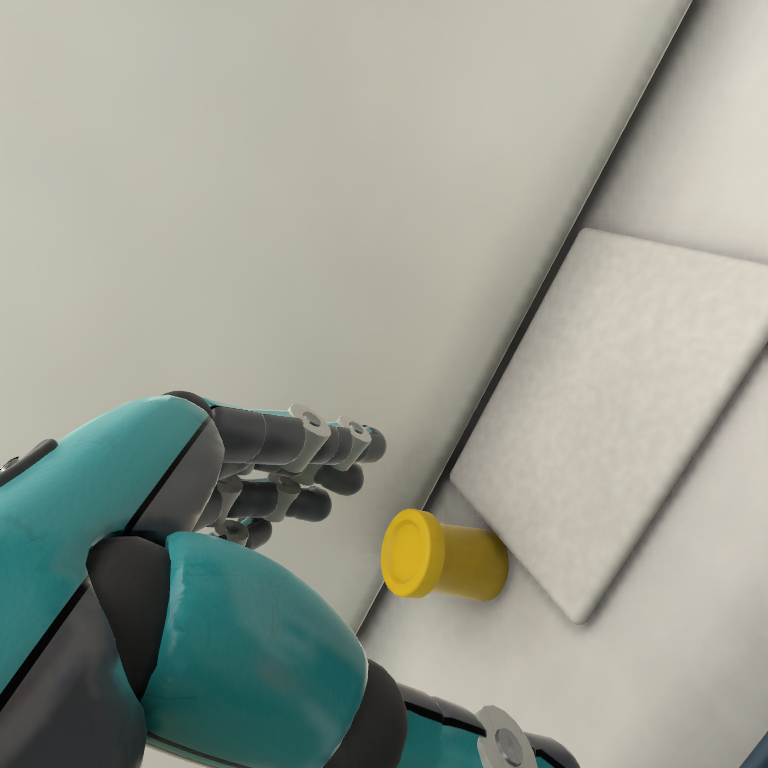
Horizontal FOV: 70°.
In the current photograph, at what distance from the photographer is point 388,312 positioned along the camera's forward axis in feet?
0.82

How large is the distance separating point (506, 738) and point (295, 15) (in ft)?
0.73

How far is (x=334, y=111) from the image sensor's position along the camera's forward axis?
21.0cm

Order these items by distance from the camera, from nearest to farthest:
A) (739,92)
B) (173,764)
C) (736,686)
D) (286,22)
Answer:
(736,686)
(286,22)
(739,92)
(173,764)

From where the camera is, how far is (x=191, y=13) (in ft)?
0.60

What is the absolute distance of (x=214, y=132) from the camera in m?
0.20

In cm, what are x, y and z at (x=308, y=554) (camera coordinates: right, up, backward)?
(-4.0, -9.1, -29.0)

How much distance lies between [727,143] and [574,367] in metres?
0.11

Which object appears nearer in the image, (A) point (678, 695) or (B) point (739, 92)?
(A) point (678, 695)

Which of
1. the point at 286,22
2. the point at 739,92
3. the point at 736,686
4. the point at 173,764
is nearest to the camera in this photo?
the point at 736,686

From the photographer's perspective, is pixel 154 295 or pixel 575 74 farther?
pixel 575 74

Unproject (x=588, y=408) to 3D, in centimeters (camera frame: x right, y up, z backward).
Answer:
(8.8, -1.0, -23.2)

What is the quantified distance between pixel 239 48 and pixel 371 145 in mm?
58

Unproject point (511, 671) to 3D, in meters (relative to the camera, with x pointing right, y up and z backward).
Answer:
(0.056, -0.126, -0.237)

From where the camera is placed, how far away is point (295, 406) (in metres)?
0.11

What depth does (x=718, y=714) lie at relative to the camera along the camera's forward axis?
0.549 ft

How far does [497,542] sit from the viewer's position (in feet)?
0.85

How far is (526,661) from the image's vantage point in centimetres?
23.2

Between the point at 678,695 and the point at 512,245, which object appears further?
the point at 512,245

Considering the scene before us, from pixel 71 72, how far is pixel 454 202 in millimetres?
150

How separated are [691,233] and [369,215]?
0.13 m

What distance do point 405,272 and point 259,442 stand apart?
16.4cm

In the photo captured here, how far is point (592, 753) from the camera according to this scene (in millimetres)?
197
